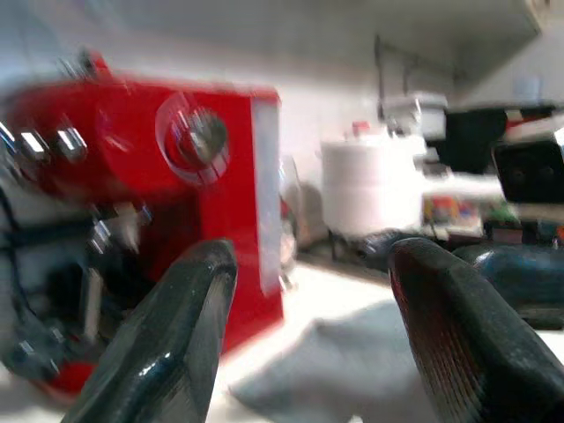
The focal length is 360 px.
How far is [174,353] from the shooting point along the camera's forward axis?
58mm

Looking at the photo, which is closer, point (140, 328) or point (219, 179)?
point (140, 328)

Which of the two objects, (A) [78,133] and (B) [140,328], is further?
(A) [78,133]

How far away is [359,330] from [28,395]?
1.134 feet

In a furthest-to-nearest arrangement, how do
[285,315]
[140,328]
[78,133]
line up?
1. [285,315]
2. [78,133]
3. [140,328]

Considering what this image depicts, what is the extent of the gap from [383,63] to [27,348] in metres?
1.025

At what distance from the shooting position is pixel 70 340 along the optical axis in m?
0.308

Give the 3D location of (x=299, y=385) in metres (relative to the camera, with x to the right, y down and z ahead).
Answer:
(0.014, 0.160, 0.339)

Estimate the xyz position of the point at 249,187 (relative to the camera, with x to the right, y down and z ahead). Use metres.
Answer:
(-0.036, -0.030, 0.386)

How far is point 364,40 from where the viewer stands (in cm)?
92.2

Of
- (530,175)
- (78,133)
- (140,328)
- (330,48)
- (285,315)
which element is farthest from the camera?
(330,48)

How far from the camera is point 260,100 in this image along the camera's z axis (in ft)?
1.242

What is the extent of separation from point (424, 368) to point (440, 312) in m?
0.018

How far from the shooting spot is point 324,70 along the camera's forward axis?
83.2 centimetres

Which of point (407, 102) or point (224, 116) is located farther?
point (407, 102)

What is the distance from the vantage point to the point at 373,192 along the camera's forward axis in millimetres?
630

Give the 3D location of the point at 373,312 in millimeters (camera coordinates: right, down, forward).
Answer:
(113, 123, 457)

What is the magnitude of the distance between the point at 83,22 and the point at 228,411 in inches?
18.35

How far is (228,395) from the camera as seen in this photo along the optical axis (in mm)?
334

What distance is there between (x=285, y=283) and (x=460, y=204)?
0.518 m

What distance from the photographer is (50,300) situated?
0.323 metres

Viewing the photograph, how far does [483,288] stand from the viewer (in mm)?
69
